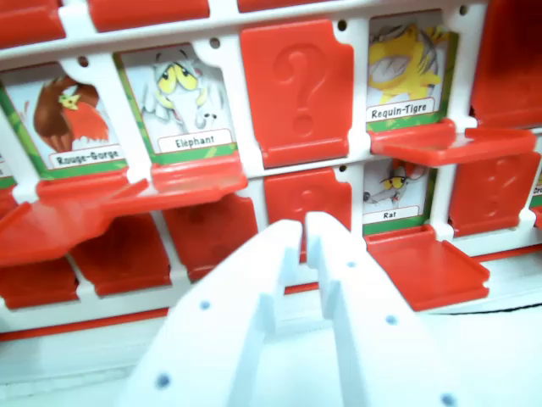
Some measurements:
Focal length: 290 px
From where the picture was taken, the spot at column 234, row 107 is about 8.1 centimetres away.
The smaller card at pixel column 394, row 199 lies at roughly 10.9 centimetres from the camera.
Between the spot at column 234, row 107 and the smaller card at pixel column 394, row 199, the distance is 6.8 centimetres.
